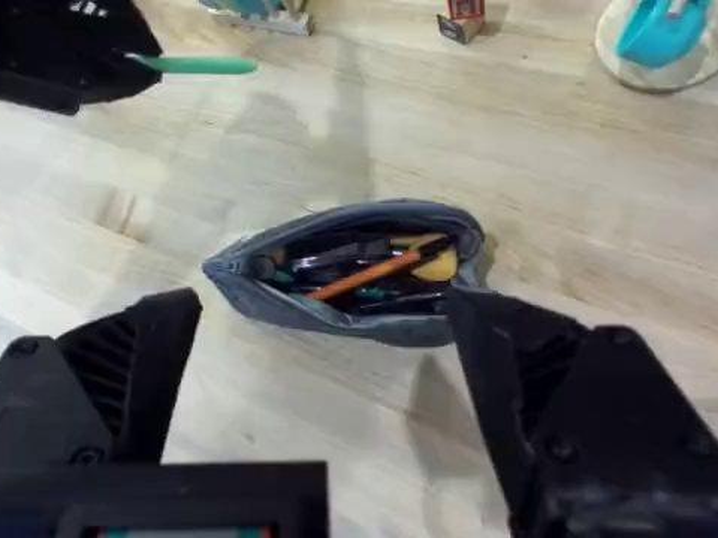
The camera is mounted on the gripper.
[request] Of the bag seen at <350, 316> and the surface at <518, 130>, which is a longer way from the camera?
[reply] surface at <518, 130>
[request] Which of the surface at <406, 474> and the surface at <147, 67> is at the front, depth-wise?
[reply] surface at <147, 67>
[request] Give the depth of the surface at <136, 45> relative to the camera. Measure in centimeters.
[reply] 32.7
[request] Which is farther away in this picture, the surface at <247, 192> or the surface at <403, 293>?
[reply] surface at <247, 192>
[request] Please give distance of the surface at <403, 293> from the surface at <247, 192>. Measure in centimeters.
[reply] 20.1
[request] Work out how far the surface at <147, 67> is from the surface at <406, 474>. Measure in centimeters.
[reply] 35.2
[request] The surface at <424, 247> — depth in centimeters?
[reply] 44.0
